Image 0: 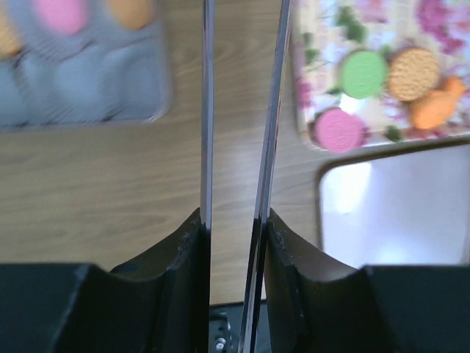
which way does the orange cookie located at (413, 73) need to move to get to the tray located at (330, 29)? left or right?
left

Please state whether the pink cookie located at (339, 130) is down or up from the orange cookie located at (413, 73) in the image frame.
down

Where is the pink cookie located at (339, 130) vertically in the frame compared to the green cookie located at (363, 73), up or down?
down

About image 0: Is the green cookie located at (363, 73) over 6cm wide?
nope

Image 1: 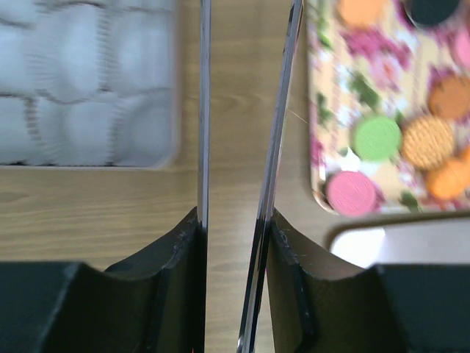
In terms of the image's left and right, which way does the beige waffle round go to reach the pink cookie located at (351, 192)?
left

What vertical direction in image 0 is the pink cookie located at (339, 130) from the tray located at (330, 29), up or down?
down

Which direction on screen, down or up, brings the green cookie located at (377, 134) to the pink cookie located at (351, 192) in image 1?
down

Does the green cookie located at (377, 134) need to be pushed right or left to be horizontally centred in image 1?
left

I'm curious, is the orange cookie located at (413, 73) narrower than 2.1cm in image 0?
nope

